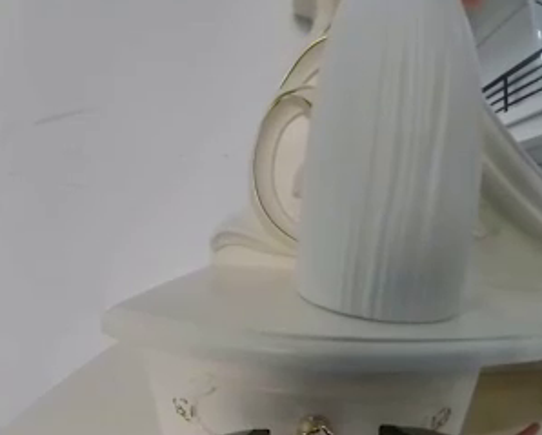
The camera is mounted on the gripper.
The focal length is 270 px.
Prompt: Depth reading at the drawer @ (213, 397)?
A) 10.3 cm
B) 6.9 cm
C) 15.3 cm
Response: A

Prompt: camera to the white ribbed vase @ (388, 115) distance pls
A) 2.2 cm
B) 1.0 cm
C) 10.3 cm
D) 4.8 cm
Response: C

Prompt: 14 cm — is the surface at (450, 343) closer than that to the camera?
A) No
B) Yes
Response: B

